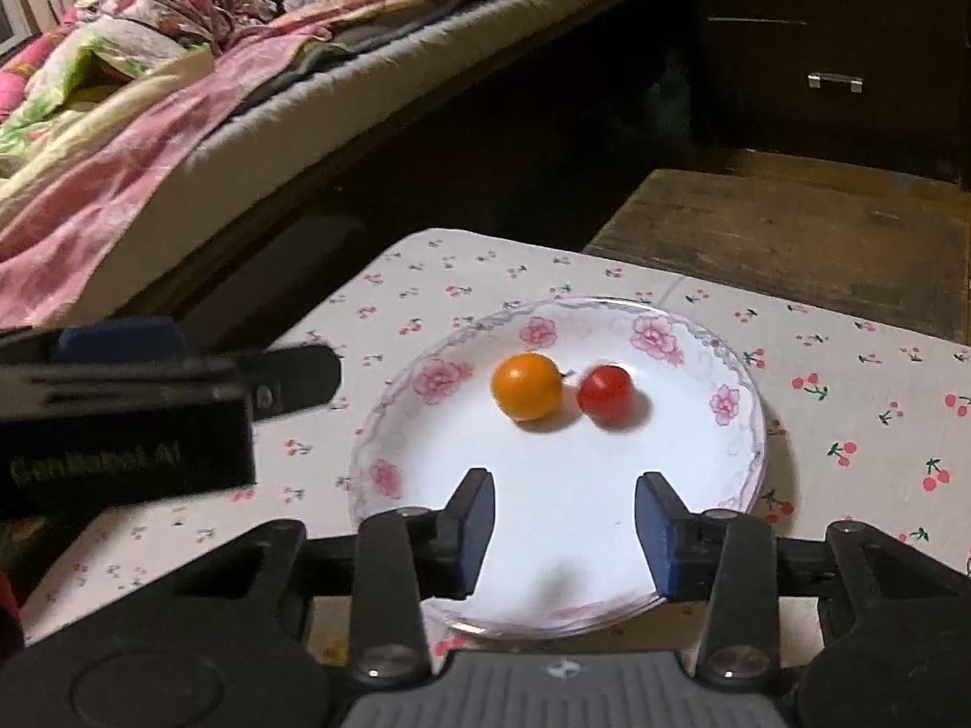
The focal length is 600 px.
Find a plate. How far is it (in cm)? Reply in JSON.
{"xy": [563, 568], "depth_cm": 23.7}
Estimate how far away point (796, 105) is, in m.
0.906
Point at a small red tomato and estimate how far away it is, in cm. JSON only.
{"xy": [603, 398], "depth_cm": 27.9}
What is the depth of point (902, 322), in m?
0.321
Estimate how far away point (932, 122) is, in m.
0.794
